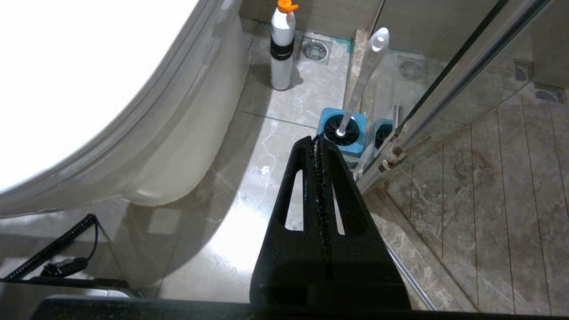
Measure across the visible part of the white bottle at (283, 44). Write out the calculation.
Real size ≈ 5.4 cm
Opposite edges: (270, 43), (293, 45)
Size in pixels = √((293 - 270)² + (45 - 43)²) = 23 px
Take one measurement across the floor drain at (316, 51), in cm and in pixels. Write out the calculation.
Real size ≈ 7.9 cm
Opposite edges: (302, 51), (327, 51)
Size in pixels = 327 - 302 = 25 px
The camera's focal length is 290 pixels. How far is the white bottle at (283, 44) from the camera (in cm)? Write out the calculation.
Distance = focal length · real size / size in pixels = 290 · 5.4 / 23 = 68.1 cm
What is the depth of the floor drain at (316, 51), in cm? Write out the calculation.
Distance = focal length · real size / size in pixels = 290 · 7.9 / 25 = 91.6 cm
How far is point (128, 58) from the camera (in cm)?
33.0
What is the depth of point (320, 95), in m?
0.852
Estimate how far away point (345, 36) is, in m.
0.933
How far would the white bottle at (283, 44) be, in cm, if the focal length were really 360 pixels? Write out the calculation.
Distance = focal length · real size / size in pixels = 360 · 5.4 / 23 = 84.5 cm
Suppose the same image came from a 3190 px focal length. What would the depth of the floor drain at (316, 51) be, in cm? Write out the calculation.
Distance = focal length · real size / size in pixels = 3190 · 7.9 / 25 = 1008.0 cm
